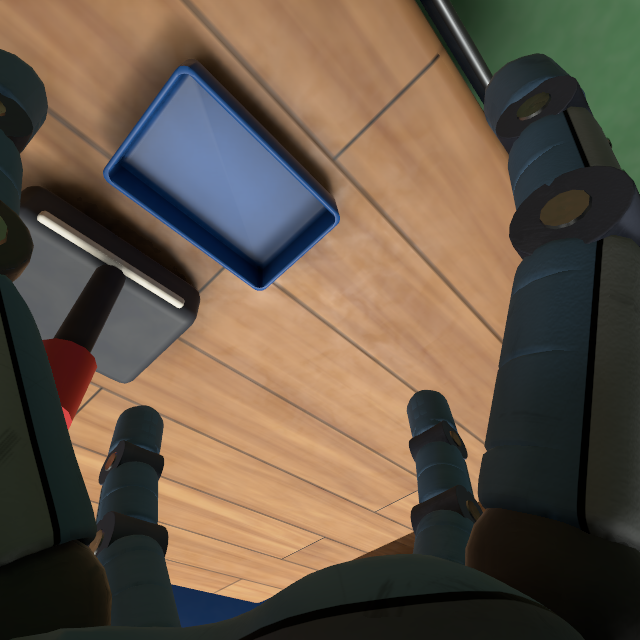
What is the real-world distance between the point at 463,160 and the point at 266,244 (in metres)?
0.181

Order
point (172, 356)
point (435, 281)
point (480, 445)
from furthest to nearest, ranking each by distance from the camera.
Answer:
1. point (480, 445)
2. point (172, 356)
3. point (435, 281)

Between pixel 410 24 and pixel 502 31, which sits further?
pixel 502 31

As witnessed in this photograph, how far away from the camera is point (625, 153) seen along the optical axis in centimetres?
124.4

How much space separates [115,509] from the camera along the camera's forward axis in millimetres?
125

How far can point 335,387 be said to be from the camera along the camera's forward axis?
50.4 cm

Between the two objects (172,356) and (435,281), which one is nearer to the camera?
(435,281)

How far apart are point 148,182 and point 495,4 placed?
1.076 meters

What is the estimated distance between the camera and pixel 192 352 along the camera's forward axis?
446mm

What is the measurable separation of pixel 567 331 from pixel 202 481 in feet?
2.109

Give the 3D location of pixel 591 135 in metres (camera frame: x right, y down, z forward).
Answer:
(0.047, -0.032, 0.070)

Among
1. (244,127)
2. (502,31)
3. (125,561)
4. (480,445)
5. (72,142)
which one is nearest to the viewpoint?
(125,561)

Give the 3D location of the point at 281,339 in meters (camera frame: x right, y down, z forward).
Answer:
(-0.042, 0.021, 0.446)

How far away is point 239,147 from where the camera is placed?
0.313m

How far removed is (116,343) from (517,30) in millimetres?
1194

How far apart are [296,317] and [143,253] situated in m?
0.158

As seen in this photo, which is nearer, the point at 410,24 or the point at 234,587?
the point at 410,24

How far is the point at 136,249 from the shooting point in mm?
354

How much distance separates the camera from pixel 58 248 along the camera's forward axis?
303mm

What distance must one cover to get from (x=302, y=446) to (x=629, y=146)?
1.353 m

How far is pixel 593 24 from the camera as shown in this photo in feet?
3.358

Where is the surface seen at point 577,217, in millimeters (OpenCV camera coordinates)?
(38, -15, 60)

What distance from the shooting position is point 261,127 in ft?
0.979
